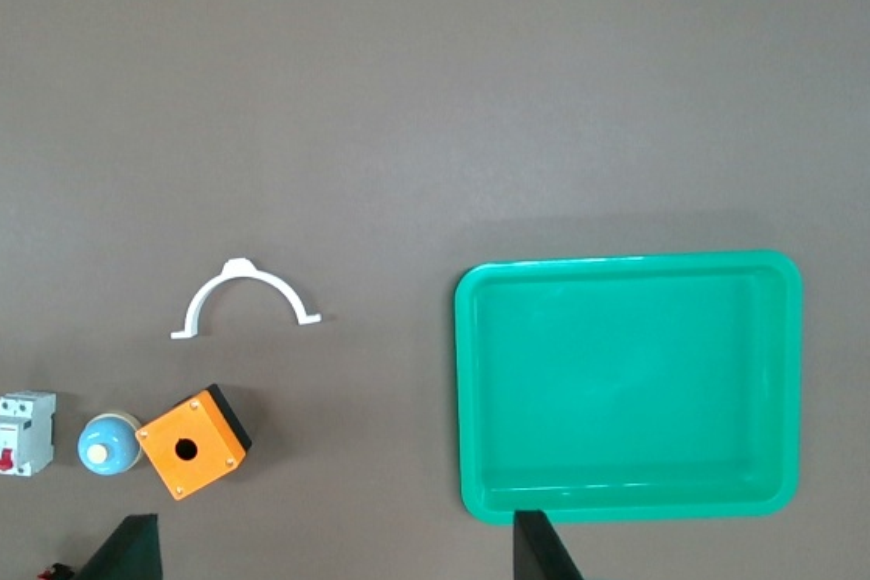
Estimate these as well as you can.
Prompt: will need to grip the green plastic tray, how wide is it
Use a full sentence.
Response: In reality, the green plastic tray is 33.1 cm wide.

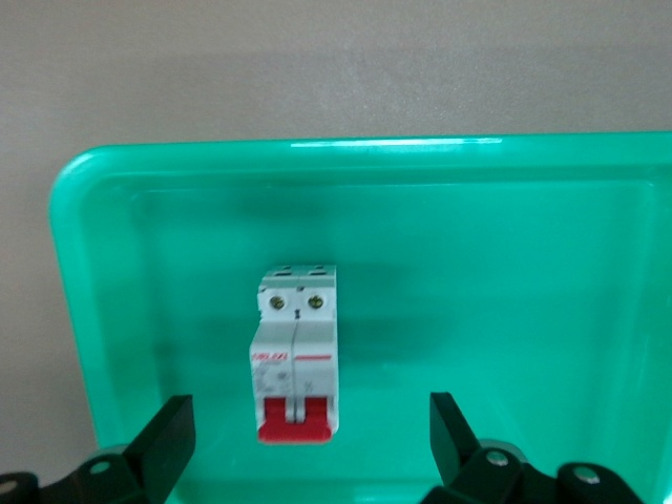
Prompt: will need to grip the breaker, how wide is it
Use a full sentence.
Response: In reality, the breaker is 3.8 cm wide.

